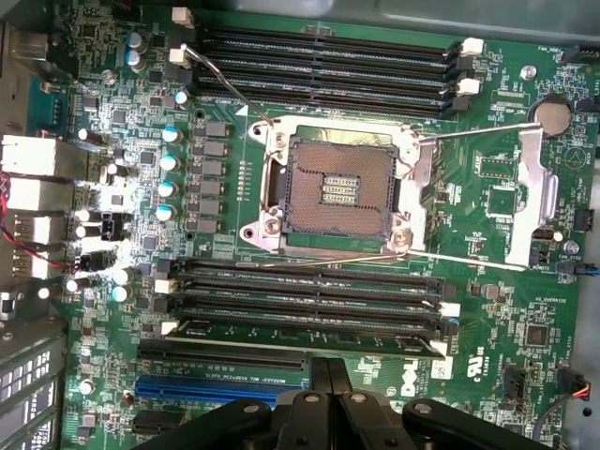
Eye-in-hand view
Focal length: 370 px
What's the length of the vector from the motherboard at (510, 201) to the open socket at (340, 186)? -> 9.7 cm
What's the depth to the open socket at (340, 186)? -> 20.6 cm
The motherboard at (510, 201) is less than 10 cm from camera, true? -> no
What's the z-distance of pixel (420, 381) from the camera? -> 21.1 cm
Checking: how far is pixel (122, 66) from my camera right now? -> 20.1 cm
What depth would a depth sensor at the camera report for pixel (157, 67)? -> 20.1 cm
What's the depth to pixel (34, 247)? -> 19.1 cm
